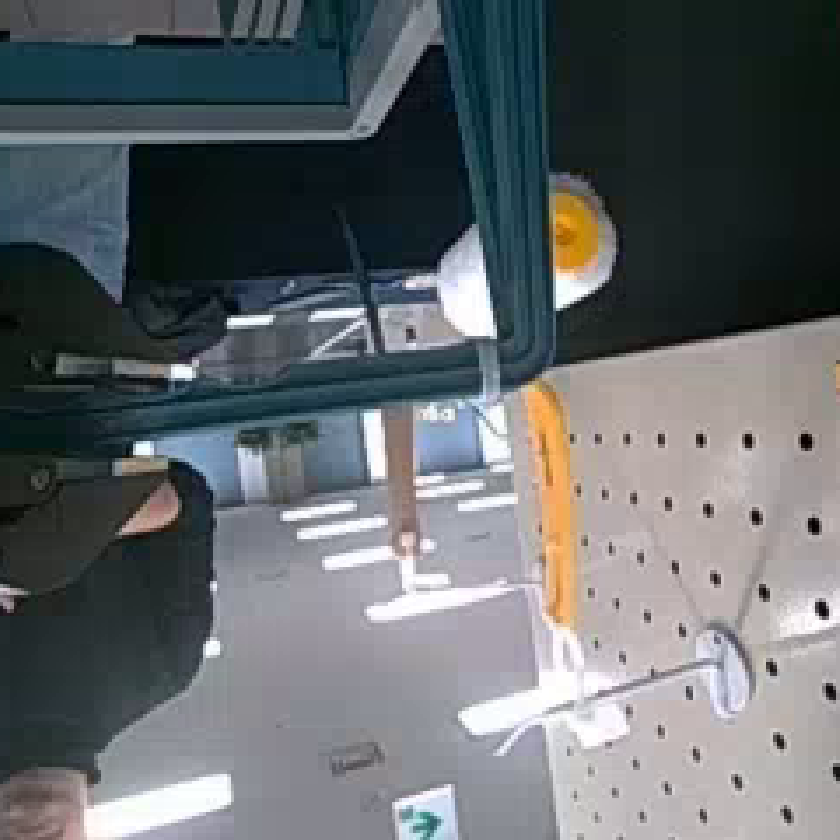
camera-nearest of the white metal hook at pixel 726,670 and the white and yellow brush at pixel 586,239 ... white and yellow brush
